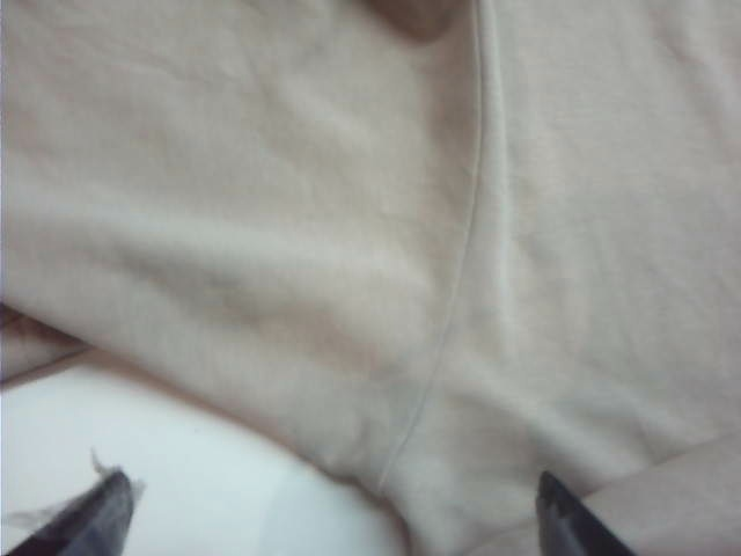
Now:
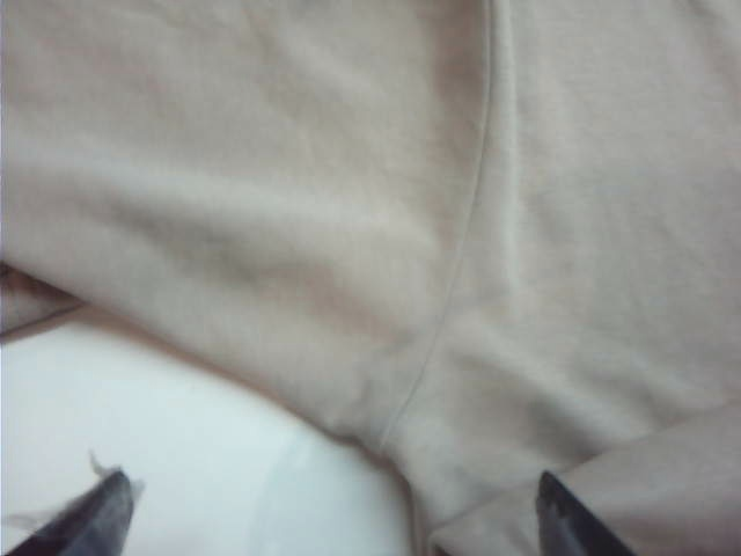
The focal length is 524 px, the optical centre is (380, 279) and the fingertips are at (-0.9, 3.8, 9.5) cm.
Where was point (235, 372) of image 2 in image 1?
[237, 413]
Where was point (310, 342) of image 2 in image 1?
[310, 382]
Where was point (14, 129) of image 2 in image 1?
[26, 179]
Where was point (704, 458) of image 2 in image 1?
[695, 495]
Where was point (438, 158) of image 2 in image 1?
[432, 201]
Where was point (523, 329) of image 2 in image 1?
[518, 367]
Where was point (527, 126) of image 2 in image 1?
[518, 171]
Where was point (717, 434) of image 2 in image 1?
[707, 470]
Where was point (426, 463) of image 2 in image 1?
[424, 503]
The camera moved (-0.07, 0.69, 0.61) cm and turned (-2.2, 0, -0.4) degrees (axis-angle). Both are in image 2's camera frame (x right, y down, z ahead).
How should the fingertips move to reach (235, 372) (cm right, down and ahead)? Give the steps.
Match in image 1: (237, 413)
Lens distortion: small
With the camera's turn undone = (237, 413) rotated by (2.2, 0, 0.4) degrees = (237, 391)
Disparity in y = 391 - 372 = 19 px
Pixels from centre = 391 - 279 = 112 px
Depth = (focal length × move down - pixels from centre × move ahead) / disparity = (524 × 0.69 - 112 × 0.61) / 19 = (361.56 - 68.32) / 19 = 293.24 / 19 = 15.4 cm
Right of the camera = (x - centre x) × depth / focal length = (235 - 380) × 15.4 / 524 = -4.3 cm
Down from the camera = (y - centre y) × depth / focal length = (372 - 279) × 15.4 / 524 = 2.7 cm
Offset = (right, down, depth) - fingertips = (-4.3, 2.7, 15.4) - (-0.9, 3.8, 9.5) = (-3.4, -1.1, 5.9) cm
Is that point where the fingertips would close? no
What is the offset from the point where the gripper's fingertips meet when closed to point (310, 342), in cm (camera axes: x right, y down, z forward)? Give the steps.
Match in image 1: (310, 382)
Lens distortion: small
With the camera's turn undone = (310, 382) rotated by (2.2, 0, 0.4) degrees = (310, 361)
Disparity in y = 361 - 342 = 19 px
Pixels from centre = 361 - 279 = 82 px
Depth = (focal length × move down - pixels from centre × move ahead) / disparity = (524 × 0.69 - 82 × 0.61) / 19 = (361.56 - 50.02) / 19 = 311.54 / 19 = 16.4 cm
Right of the camera = (x - centre x) × depth / focal length = (310 - 380) × 16.4 / 524 = -2.2 cm
Down from the camera = (y - centre y) × depth / focal length = (342 - 279) × 16.4 / 524 = 2.0 cm
Offset = (right, down, depth) - fingertips = (-2.2, 2.0, 16.4) - (-0.9, 3.8, 9.5) = (-1.3, -1.8, 6.9) cm
Is that point where the fingertips would close? no
